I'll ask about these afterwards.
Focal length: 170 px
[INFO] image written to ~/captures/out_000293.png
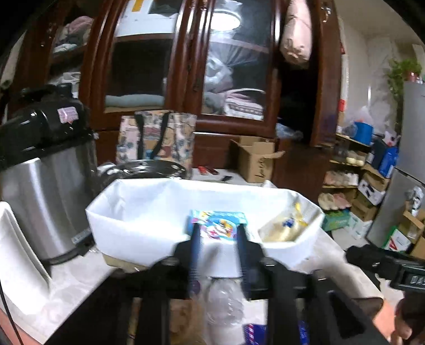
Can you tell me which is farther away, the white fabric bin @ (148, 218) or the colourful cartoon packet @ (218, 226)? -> white fabric bin
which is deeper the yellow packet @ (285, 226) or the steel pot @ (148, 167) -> steel pot
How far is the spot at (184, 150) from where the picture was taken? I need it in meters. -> 0.517
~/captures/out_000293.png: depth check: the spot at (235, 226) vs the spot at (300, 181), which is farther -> spot at (300, 181)
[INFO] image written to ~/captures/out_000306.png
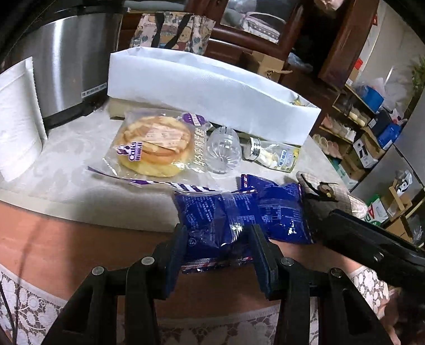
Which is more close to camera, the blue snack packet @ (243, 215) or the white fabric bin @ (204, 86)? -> blue snack packet
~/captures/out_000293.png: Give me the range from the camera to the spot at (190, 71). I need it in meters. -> 0.568
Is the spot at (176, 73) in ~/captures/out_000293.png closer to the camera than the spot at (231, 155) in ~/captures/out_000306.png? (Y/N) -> N
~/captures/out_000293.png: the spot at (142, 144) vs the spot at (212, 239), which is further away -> spot at (142, 144)
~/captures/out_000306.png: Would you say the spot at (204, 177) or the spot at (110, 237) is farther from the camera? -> spot at (204, 177)
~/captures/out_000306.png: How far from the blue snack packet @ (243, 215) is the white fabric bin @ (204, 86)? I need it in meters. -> 0.147
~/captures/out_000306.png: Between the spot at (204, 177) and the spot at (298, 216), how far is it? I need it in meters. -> 0.112
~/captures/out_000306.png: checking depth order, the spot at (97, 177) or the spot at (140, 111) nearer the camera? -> spot at (97, 177)
